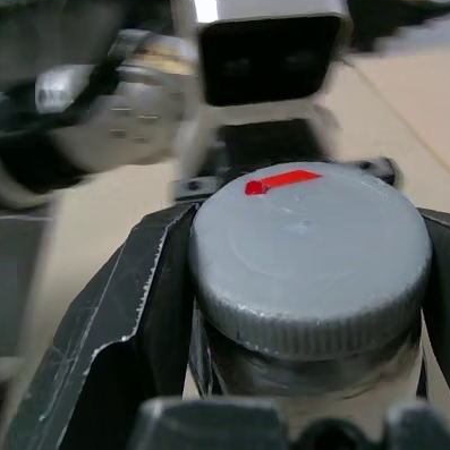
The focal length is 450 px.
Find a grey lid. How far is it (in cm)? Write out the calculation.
Location: (310, 268)
Opposite edges: (192, 261), (429, 261)
Size in the image = 429 - 192 = 237 px
True size ~ 4.2 cm
Distance from the camera = focal length * true size / size in the image = 450 * 4.2 / 237 = 8.0 cm
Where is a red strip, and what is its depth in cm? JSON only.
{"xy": [299, 176], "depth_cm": 10.6}
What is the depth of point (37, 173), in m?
0.245
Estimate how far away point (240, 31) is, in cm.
12.2
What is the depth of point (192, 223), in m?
0.094
